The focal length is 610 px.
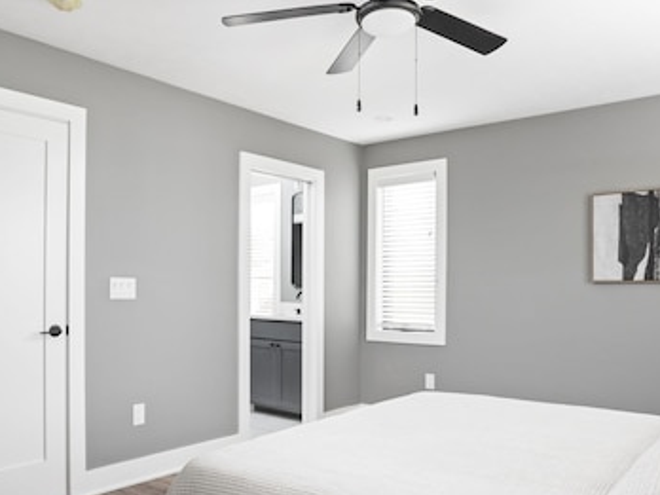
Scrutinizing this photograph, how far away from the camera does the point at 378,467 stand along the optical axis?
170 cm

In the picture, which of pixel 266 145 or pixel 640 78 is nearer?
pixel 640 78

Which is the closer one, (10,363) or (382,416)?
(382,416)

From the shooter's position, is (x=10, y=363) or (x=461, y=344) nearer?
(x=10, y=363)

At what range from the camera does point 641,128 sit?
4086 millimetres

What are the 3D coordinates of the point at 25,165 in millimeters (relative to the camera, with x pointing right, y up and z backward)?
(-1556, 411, -3113)

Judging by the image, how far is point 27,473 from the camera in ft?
9.98

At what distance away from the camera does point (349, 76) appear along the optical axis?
146 inches

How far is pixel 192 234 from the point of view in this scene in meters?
3.94

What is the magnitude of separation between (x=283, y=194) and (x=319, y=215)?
107cm

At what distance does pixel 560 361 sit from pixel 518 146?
1596 millimetres

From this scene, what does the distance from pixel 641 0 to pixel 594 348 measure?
231 centimetres

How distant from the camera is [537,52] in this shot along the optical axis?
334 centimetres

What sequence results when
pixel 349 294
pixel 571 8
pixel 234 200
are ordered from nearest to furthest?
pixel 571 8
pixel 234 200
pixel 349 294

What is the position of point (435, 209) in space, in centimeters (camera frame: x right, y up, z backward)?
(86, 30, -501)

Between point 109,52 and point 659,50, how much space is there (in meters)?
2.95

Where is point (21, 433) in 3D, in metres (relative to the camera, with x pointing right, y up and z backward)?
(-1.57, -0.95, -3.03)

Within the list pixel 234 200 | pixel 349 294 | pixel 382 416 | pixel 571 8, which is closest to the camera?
pixel 382 416

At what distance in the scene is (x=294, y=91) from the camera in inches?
158

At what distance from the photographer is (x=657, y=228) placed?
3.99 meters

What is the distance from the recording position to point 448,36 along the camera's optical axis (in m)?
2.49

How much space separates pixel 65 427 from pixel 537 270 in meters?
3.28

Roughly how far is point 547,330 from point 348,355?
1.70 metres
